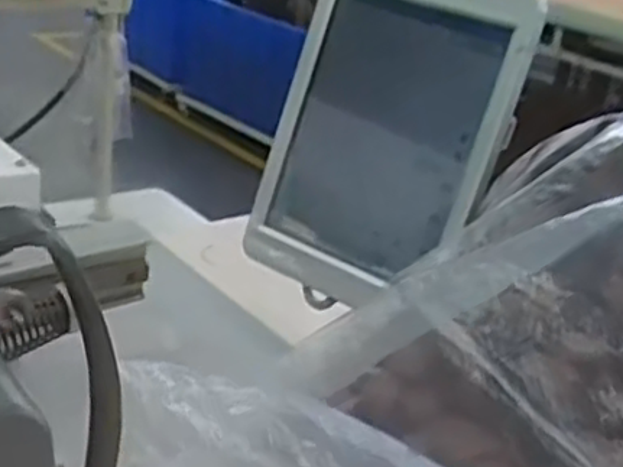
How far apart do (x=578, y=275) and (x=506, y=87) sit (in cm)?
17.4

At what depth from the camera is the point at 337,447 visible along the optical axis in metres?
0.286

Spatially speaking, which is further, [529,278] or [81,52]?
[81,52]

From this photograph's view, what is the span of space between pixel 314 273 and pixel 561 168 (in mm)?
166

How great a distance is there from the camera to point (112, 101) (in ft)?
3.384

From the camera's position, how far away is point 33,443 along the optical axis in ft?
0.475

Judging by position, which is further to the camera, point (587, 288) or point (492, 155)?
point (492, 155)

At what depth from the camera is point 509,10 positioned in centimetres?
51.6

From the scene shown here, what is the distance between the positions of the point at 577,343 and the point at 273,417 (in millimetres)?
136

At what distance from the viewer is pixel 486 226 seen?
20.38 inches

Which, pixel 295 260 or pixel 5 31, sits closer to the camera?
pixel 295 260

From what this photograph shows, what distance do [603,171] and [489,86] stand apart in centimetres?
8.2

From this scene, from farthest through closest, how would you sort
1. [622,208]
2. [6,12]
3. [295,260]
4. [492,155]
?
1. [6,12]
2. [295,260]
3. [492,155]
4. [622,208]

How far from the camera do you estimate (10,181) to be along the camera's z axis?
0.749 metres

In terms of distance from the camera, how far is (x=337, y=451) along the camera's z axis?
0.933ft

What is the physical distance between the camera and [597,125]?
59.1 cm

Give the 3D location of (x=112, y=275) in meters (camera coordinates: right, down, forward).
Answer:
(-0.131, 0.028, 0.609)

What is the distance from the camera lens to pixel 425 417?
0.464 m

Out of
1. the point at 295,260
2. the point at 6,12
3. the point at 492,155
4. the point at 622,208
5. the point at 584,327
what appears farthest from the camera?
the point at 6,12

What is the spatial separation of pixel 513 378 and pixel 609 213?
93mm

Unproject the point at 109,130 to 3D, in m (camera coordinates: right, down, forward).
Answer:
(-0.228, -0.116, 1.044)

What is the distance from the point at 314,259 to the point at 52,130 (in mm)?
520

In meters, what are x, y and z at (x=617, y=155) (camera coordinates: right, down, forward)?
(0.176, -0.045, 0.528)
